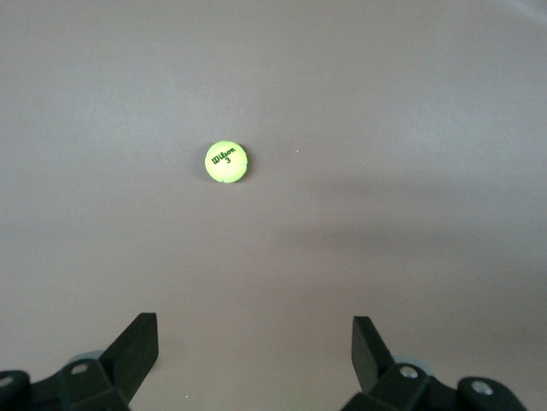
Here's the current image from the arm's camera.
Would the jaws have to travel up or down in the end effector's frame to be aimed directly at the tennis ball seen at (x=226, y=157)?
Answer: Up.
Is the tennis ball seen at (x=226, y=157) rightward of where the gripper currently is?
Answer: no
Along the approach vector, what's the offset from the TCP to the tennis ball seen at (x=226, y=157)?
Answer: About 371 millimeters.
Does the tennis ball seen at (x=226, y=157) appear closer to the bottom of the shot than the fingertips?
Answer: No.
